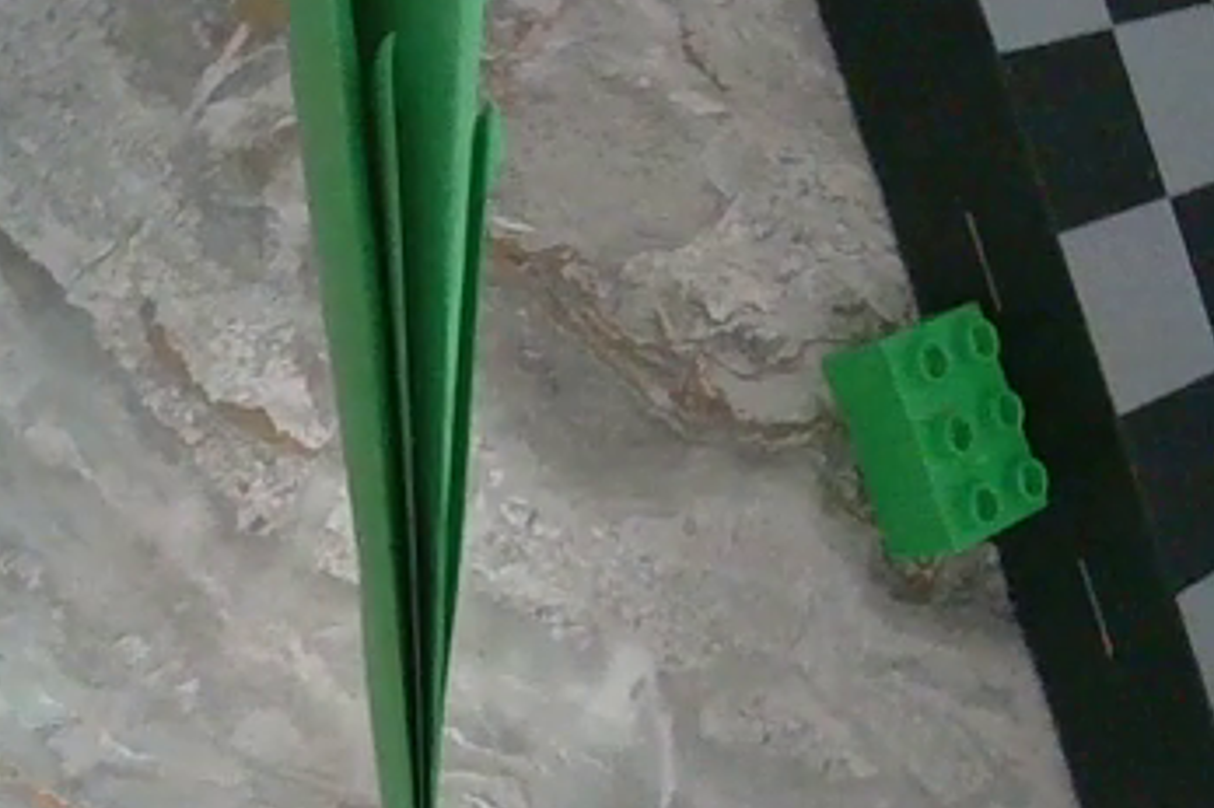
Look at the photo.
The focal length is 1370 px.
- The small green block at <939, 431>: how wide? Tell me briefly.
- Roughly 3.7 cm.
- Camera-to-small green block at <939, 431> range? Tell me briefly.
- Roughly 28.5 cm from the viewpoint.
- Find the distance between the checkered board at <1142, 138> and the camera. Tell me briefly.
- The depth is 29.9 cm.
